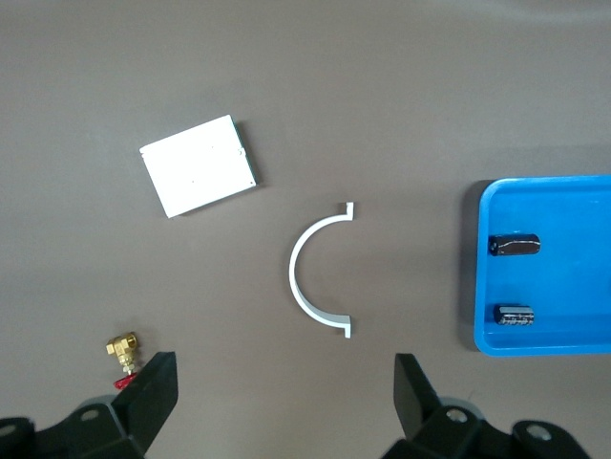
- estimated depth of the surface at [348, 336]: 54.7 centimetres.
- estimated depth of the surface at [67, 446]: 9.5 centimetres.
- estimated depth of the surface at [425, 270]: 55.6 centimetres.
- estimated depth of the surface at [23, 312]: 56.0 centimetres.
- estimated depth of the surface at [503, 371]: 58.3 centimetres.
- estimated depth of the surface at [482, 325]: 53.6 centimetres.
